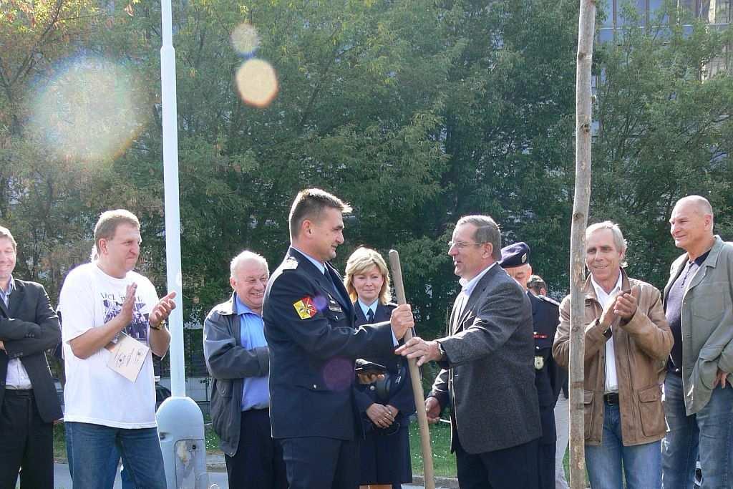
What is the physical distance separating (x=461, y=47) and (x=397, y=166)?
3.65 m

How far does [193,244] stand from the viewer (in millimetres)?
17391

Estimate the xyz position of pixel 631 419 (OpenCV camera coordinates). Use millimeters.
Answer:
(1457, 959, 4758)

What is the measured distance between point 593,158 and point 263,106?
9.21 metres

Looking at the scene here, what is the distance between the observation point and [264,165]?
17.8m

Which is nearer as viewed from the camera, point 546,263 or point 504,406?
point 504,406

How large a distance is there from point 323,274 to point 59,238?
35.3 feet

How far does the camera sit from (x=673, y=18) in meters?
23.8

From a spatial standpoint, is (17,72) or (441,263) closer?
(17,72)

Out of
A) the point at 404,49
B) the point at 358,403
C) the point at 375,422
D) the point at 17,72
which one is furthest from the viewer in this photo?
the point at 404,49

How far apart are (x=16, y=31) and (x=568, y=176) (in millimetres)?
13474

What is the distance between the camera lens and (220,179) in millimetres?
17031

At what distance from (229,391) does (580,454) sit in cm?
241

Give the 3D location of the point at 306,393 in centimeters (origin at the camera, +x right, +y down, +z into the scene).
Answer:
(-29, 72, 419)

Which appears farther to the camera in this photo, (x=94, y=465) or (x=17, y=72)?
(x=17, y=72)

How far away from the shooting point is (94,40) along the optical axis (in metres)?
14.8

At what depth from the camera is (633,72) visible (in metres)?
22.9

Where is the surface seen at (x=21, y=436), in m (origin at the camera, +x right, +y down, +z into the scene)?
(-2.16, 1.20, 5.42)

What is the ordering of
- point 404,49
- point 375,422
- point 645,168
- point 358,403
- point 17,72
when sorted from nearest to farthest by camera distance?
point 358,403 < point 375,422 < point 17,72 < point 404,49 < point 645,168

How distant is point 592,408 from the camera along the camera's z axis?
191 inches

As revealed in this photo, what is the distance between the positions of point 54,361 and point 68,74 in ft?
16.0

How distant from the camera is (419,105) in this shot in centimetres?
1945

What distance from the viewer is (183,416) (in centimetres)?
639
